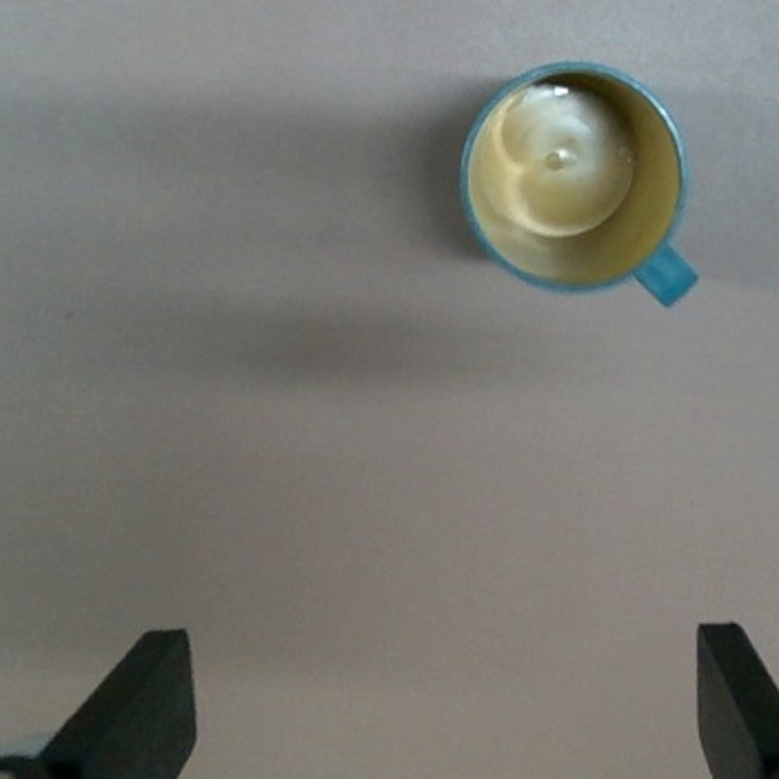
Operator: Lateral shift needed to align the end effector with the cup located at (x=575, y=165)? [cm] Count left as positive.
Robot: -4.6
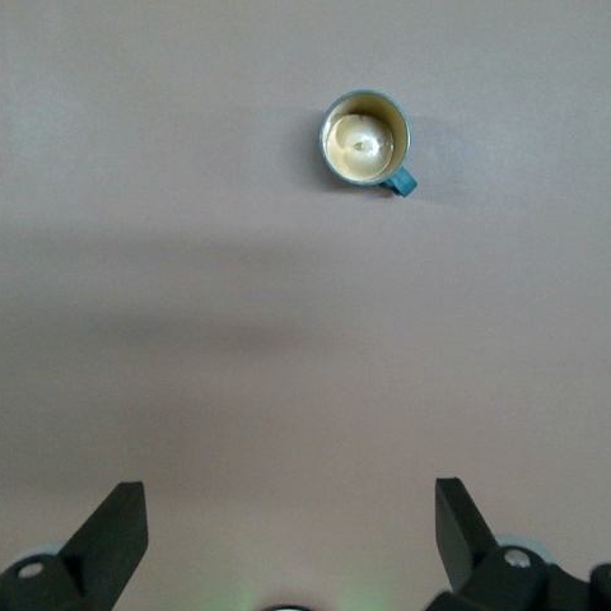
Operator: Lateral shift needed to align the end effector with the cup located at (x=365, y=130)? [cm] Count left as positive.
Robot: -5.8
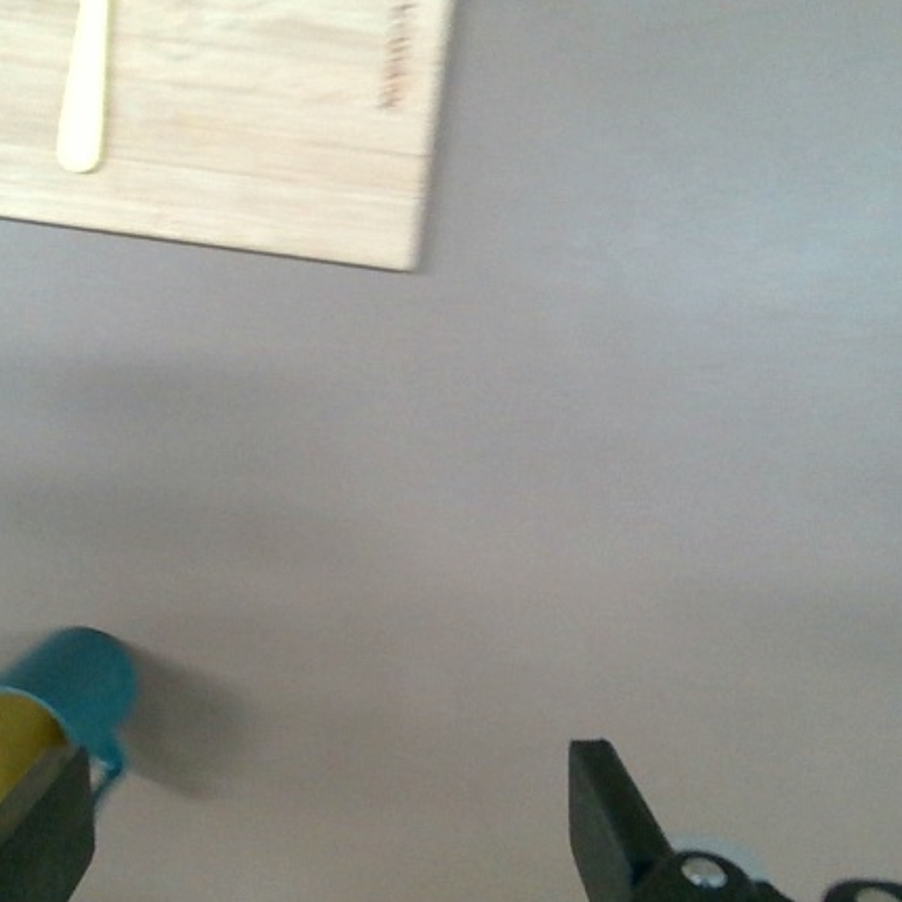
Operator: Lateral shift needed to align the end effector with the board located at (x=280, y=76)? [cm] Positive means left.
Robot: +4.7
